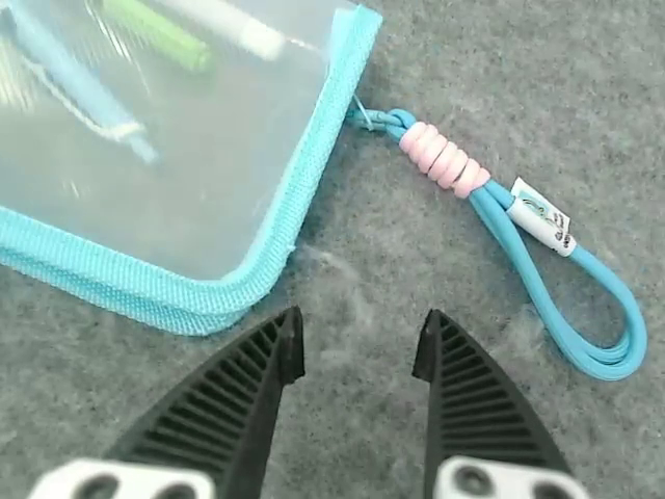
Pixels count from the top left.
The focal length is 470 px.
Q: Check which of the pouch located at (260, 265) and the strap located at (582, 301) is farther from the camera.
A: strap
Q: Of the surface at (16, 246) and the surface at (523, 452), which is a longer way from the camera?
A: surface at (16, 246)
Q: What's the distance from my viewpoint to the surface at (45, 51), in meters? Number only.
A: 0.172
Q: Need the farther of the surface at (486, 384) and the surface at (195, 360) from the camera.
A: surface at (195, 360)
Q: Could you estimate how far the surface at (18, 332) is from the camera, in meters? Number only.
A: 0.143
